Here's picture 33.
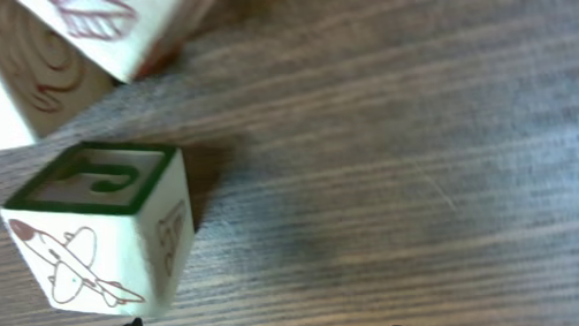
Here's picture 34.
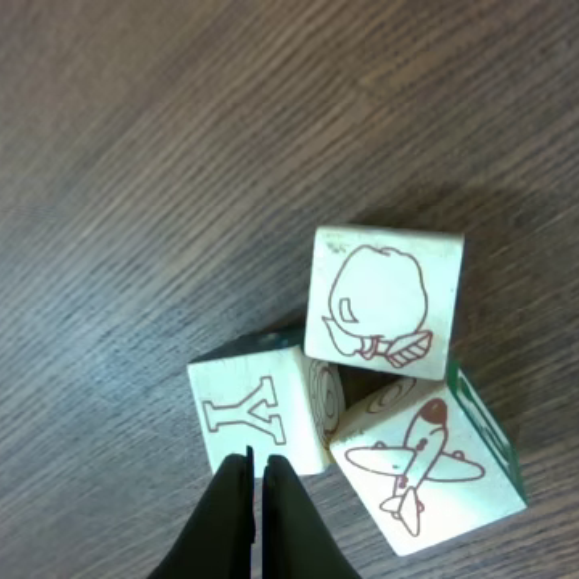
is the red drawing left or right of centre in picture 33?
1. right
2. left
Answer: 2
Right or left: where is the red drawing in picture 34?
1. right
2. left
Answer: 1
